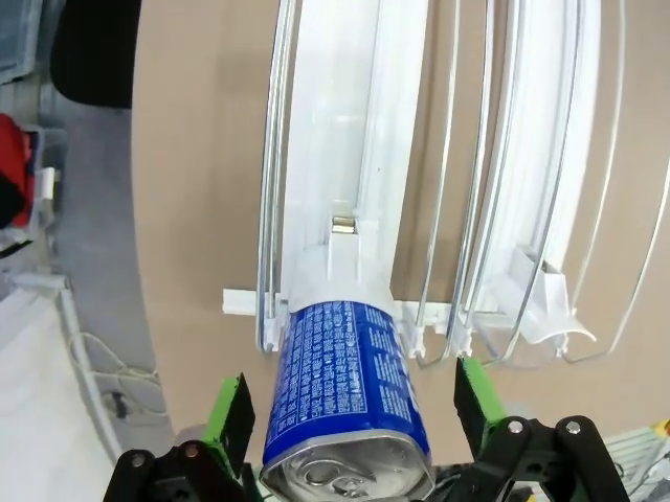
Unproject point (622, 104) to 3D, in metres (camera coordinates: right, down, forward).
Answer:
(0.191, -0.102, 0.188)

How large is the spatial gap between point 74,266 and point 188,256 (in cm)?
128.8

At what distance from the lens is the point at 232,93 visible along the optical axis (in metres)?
0.187

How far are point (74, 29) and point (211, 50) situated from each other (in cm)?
70.1

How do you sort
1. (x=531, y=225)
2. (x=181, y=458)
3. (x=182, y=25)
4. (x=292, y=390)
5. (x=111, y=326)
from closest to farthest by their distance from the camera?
(x=181, y=458)
(x=292, y=390)
(x=182, y=25)
(x=531, y=225)
(x=111, y=326)

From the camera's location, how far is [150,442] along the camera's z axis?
1483 millimetres

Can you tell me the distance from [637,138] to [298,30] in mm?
233

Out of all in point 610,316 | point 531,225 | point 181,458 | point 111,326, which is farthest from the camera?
point 111,326

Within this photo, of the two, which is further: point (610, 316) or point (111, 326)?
point (111, 326)

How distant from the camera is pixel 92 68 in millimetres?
590

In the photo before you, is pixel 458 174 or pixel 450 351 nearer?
pixel 458 174

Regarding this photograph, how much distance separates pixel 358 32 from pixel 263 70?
54 mm

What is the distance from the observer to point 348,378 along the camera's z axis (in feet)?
0.359

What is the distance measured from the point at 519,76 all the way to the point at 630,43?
107 millimetres

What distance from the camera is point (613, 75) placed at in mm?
181

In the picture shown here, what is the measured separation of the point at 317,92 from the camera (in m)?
0.183

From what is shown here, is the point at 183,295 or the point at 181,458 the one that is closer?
the point at 181,458

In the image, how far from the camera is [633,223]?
0.219m

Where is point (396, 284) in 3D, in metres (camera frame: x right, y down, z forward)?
(0.036, 0.017, 0.228)

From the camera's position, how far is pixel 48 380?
1.106 m

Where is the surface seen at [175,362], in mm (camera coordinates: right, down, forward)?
(-116, 76, 252)

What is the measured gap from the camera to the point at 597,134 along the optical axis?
196mm

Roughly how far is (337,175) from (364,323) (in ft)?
0.299
